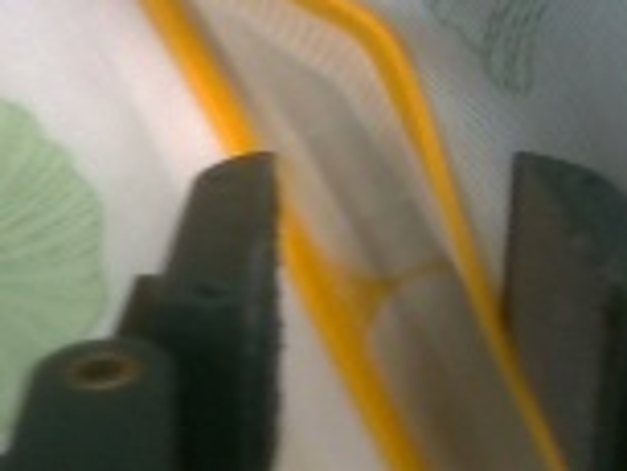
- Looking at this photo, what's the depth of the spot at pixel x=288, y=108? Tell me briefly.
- The camera is 5.3 in from the spot at pixel x=288, y=108.
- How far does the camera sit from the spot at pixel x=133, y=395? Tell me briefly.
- 2.6 in from the camera.
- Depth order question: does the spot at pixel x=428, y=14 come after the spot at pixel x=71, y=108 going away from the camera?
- No
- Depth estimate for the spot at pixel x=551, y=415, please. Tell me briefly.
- The depth is 3.5 in.
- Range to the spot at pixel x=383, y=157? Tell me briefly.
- 5.1 in from the camera.
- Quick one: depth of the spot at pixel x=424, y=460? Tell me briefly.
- About 5.4 in from the camera.
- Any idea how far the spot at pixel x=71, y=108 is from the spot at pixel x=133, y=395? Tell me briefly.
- I'd say 3.5 in.
